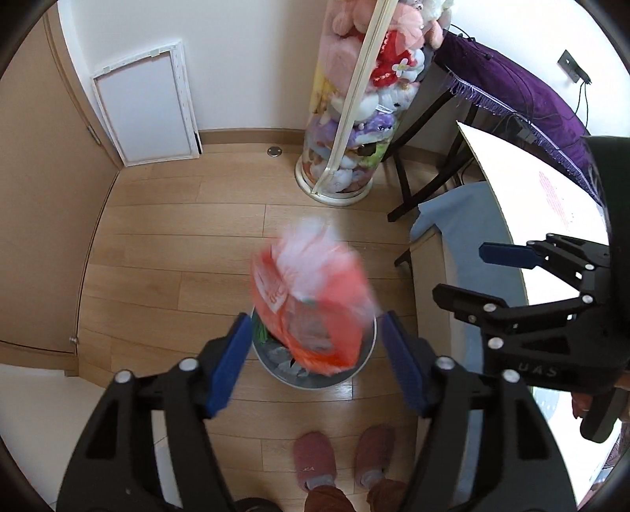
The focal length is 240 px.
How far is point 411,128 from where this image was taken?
745 millimetres

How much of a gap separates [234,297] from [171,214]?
1.243ft

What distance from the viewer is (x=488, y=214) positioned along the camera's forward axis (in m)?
0.34

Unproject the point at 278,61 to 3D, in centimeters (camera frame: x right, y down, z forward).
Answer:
(-11.6, -58.7, 55.8)

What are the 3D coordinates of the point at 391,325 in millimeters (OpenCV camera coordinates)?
(35, 33, 106)

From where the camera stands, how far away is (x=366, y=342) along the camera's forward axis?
42.6 centimetres

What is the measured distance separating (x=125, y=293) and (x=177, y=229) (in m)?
0.29

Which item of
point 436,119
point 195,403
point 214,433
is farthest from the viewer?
point 436,119

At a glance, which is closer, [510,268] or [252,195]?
[510,268]

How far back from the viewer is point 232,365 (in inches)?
3.49

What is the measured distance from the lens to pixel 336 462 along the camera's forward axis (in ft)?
1.69

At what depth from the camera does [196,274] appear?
66.5 cm

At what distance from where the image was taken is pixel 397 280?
0.75 m

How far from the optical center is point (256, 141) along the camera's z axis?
869 mm

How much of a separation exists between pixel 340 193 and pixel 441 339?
542 millimetres

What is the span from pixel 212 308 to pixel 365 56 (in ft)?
2.38

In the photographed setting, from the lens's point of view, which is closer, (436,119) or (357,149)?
(357,149)
